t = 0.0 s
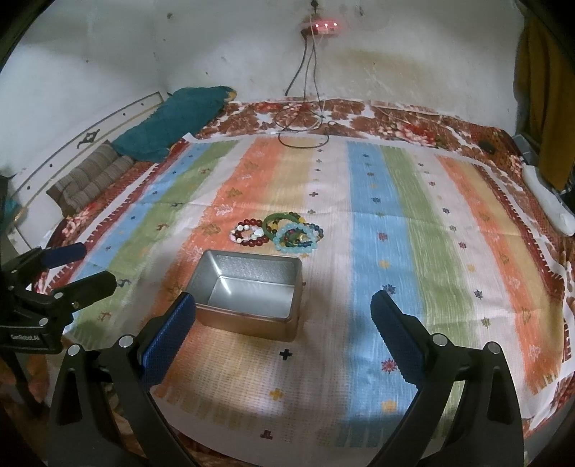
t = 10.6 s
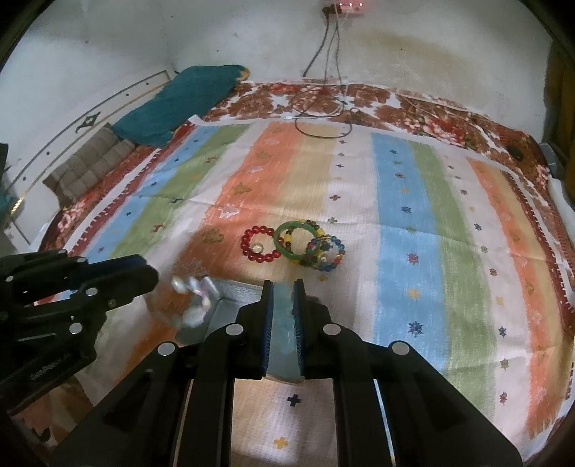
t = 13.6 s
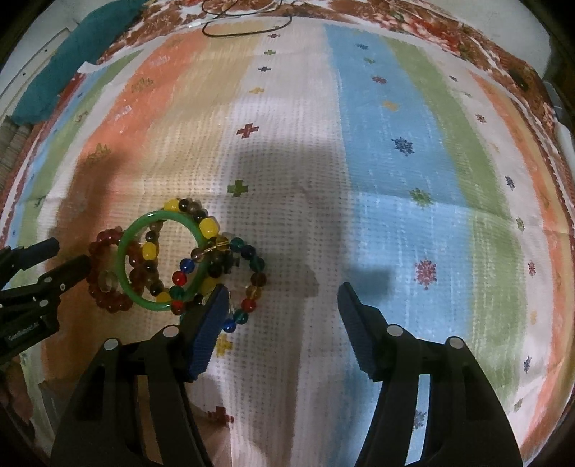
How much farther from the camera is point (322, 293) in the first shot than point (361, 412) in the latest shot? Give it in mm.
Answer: 210 millimeters
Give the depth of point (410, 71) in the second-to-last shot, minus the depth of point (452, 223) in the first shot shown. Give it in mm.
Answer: 239 millimeters
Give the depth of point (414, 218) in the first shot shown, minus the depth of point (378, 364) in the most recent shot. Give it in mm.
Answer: 351 millimeters
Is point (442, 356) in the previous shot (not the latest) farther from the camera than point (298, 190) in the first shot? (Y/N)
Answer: N
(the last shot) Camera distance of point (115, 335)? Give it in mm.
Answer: 125 millimeters
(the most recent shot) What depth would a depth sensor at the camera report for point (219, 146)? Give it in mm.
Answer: 174 millimeters
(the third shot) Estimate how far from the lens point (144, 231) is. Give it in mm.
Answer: 152 millimeters
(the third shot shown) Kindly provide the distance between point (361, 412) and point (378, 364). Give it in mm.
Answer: 88 millimeters
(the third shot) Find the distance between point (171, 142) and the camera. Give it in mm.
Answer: 177 millimeters
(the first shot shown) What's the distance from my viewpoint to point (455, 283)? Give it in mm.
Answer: 296 millimeters
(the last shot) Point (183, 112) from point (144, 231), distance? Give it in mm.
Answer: 132 millimeters
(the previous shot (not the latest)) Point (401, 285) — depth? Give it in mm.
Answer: 286 millimeters
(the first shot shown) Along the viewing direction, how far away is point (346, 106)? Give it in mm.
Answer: 858 millimeters
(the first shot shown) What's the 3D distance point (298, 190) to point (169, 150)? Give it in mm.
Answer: 591 millimeters
